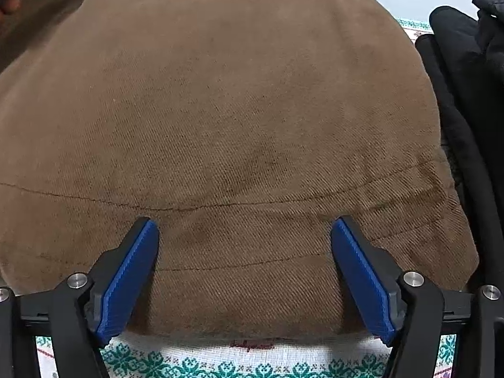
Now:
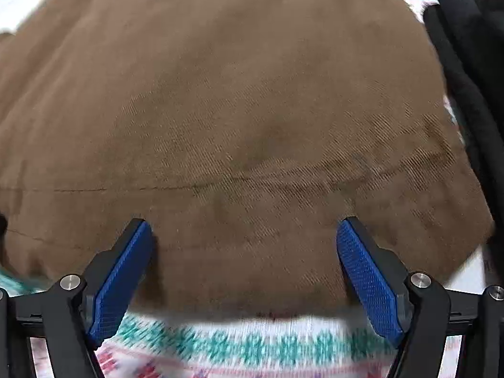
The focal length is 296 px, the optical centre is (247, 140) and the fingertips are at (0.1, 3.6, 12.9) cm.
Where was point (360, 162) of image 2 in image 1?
[349, 195]
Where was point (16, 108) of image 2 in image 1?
out of view
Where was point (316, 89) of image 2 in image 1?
[307, 113]
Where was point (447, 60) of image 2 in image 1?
[440, 94]
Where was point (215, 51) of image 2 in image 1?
[203, 59]
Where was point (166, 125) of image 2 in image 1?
[149, 137]
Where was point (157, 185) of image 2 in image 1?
[138, 204]
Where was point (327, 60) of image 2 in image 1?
[318, 82]
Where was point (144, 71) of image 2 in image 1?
[127, 72]
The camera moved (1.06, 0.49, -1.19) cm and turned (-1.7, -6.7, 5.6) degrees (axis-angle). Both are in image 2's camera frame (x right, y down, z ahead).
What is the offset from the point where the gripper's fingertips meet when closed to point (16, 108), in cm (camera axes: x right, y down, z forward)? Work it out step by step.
Match in image 1: out of view, so can't triangulate
Estimated depth: about 19.3 cm
Right of the camera: about -19.6 cm
Down from the camera: about -2.7 cm
From the fingertips = (right, down, depth) - fingertips = (-19.6, -2.7, 19.3) - (0.1, 3.6, 12.9) = (-19.7, -6.3, 6.4) cm
Between the fingers? no
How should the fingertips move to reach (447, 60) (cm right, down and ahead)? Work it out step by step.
Match in image 1: (440, 94)
Lens distortion: too large to triangulate
Estimated depth: about 18.7 cm
Right of the camera: about 15.8 cm
Down from the camera: about -6.3 cm
From the fingertips = (right, down, depth) - fingertips = (15.8, -6.3, 18.7) - (0.1, 3.6, 12.9) = (15.7, -9.9, 5.8) cm
Between the fingers? no
